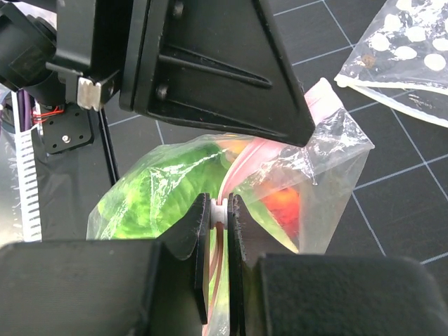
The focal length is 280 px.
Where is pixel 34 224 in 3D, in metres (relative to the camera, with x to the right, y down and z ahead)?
(-0.255, 0.075, 0.367)

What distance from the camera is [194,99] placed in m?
0.115

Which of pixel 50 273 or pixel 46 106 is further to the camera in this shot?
pixel 46 106

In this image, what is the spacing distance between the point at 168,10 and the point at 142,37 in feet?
0.039

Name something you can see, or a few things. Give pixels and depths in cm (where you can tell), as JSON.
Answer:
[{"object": "zipper", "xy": [241, 164], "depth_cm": 14.6}, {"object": "red fruit", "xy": [283, 205]}]

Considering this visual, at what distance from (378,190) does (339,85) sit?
6.33 inches

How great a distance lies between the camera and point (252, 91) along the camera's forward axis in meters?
0.116

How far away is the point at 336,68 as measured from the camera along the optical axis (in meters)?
0.415

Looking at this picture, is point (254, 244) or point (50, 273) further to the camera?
point (254, 244)

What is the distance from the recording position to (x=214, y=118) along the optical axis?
0.119 meters

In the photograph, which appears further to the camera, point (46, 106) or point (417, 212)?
point (46, 106)

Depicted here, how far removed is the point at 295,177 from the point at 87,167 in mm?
333

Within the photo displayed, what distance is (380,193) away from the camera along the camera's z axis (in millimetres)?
352

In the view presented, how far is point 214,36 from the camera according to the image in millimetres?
102

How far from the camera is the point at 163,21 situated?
0.281ft

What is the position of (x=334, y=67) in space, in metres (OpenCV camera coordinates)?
(0.167, -0.154, 0.416)

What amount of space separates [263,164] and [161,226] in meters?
0.079

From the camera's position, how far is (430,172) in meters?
0.356
